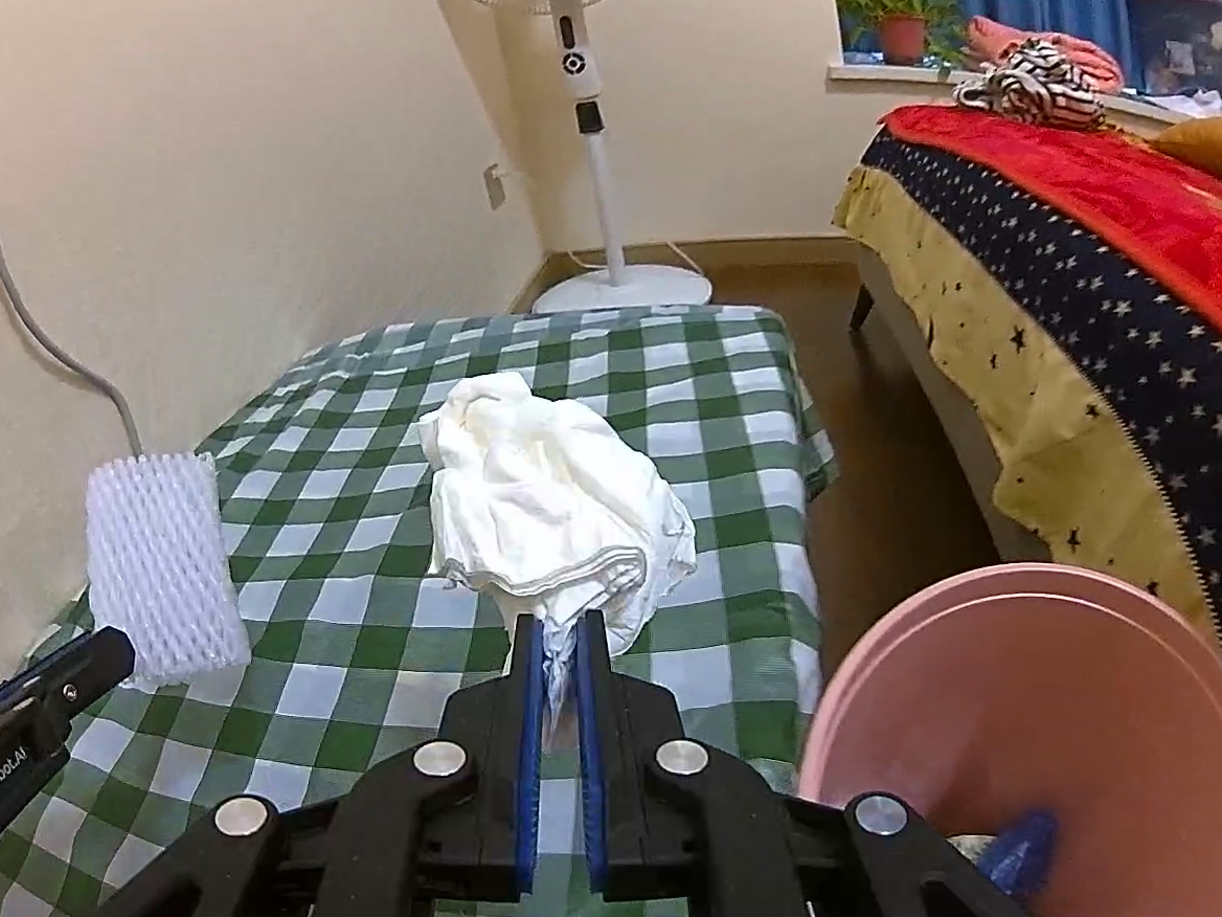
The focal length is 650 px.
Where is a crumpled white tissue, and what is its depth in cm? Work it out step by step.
Pixel: (548, 506)
Edge pixels: (464, 584), (626, 444)
Size in pixels = sqrt((626 - 464)^2 + (584 - 444)^2) = 214 px
True size: about 4.7 cm
Depth = focal length * true size / size in pixels = 650 * 4.7 / 214 = 14.3 cm
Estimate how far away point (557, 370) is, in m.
0.496
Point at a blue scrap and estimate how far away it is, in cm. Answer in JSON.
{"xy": [1019, 851], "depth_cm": 27.0}
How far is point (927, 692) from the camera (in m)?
0.285
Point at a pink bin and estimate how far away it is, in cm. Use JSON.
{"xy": [1050, 778], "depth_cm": 27.6}
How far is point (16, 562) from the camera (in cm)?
32.4
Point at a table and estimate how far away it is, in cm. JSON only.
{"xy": [349, 684], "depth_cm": 28.8}
